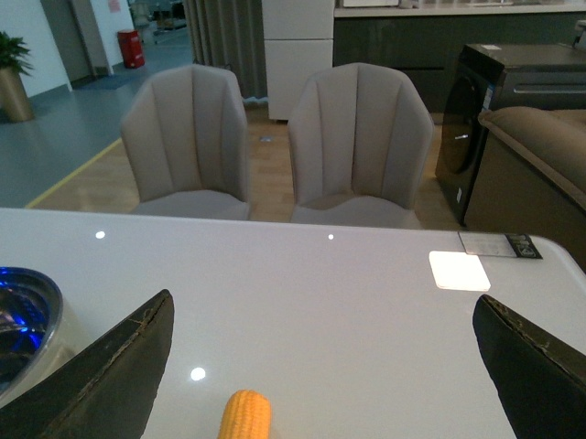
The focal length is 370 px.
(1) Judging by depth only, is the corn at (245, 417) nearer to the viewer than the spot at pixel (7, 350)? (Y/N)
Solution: Y.
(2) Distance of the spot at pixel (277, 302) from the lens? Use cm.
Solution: The spot at pixel (277, 302) sits about 58.4 cm away.
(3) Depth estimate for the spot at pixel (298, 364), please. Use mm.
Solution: Roughly 484 mm.
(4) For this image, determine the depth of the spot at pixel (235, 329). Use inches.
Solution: Close to 21.1 in.
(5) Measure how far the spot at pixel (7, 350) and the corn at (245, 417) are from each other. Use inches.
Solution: 12.2 in or so.
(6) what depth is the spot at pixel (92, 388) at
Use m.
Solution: The depth is 0.066 m.
